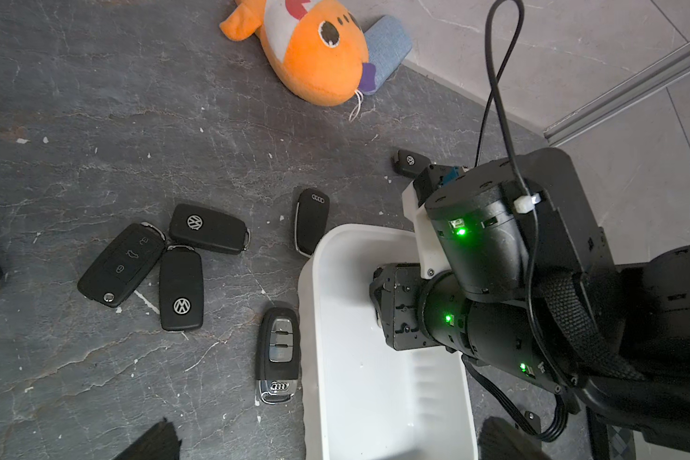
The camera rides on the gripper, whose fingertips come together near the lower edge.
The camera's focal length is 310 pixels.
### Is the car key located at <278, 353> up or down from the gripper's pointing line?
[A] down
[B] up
A

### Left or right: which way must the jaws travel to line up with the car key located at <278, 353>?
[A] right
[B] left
B

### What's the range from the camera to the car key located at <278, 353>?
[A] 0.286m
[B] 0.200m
A

